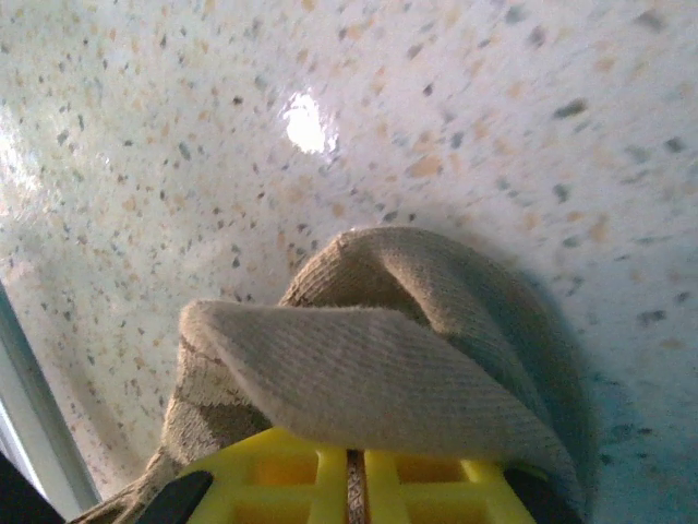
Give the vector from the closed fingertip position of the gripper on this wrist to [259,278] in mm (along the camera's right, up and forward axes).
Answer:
(-23, 32, 9)

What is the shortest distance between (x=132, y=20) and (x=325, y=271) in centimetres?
7.7

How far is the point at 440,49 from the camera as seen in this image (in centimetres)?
7.2

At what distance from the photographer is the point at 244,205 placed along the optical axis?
9.8cm

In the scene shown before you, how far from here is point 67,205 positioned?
0.13 m

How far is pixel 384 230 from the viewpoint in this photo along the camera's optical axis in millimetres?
82

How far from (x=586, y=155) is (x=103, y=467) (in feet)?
0.59

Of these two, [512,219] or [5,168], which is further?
[5,168]

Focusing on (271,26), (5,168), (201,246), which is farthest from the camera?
(5,168)

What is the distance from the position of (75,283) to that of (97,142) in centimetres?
4.8

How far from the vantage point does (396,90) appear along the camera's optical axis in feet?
0.25

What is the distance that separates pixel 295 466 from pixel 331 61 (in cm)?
7.3

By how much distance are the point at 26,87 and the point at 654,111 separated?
0.507 feet

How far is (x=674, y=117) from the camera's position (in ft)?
0.20

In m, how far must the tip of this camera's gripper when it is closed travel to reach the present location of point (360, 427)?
0.03

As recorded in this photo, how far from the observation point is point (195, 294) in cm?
11.2

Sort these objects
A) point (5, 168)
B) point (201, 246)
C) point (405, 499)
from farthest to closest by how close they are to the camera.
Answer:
point (5, 168) → point (201, 246) → point (405, 499)

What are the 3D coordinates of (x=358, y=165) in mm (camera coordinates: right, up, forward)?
(1, 20, 84)

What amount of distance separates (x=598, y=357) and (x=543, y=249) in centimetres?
2.1

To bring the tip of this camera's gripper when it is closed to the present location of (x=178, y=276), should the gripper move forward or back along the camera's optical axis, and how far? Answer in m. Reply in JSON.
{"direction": "forward", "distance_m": 0.021}

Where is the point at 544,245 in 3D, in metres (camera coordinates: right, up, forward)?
(0.033, 0.004, 0.072)

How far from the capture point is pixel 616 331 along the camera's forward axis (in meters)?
0.07

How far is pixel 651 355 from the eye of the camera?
6.9 cm

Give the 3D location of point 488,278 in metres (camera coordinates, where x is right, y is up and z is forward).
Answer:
(0.024, -0.002, 0.075)

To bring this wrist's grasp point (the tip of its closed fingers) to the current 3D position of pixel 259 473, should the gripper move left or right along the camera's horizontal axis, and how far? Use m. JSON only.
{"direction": "left", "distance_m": 0.017}

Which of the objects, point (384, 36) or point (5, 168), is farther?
point (5, 168)

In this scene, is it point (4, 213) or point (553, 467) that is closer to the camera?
point (553, 467)
